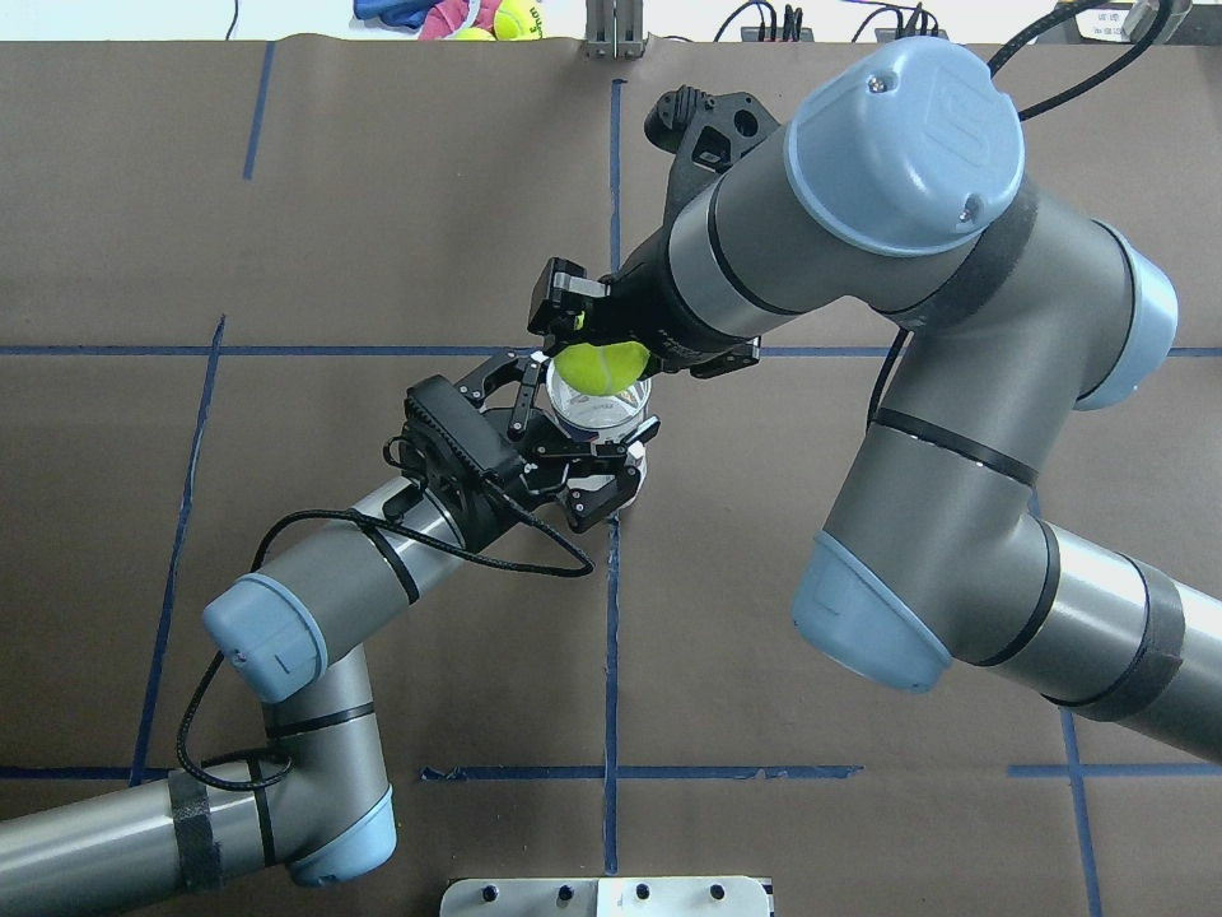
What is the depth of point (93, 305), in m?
0.912
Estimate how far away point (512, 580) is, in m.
0.816
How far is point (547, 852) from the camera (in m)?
0.735
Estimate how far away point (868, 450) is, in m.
0.399
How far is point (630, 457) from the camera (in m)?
0.645
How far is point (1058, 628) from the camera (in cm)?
38.5
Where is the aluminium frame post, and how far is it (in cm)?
(614, 28), 99.2 cm
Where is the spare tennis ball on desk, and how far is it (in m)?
(514, 19), 1.114 m
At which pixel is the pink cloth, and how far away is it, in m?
(444, 19), 1.163 m
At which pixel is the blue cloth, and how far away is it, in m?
(413, 14), 1.167 m
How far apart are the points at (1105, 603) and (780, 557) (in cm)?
44.0
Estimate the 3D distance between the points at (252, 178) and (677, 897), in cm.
83.6
